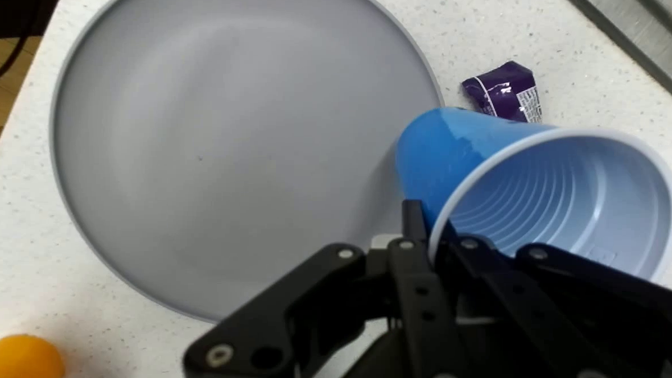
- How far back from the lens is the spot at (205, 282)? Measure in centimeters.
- about 32.7 centimeters
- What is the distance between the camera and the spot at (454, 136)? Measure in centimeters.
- about 17.6 centimeters
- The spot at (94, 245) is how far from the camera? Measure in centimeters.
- about 29.5 centimeters
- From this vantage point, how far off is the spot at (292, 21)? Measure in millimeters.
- about 264 millimeters
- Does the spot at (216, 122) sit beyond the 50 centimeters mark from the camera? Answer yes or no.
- no
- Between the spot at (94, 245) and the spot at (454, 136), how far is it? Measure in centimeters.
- about 25.8 centimeters
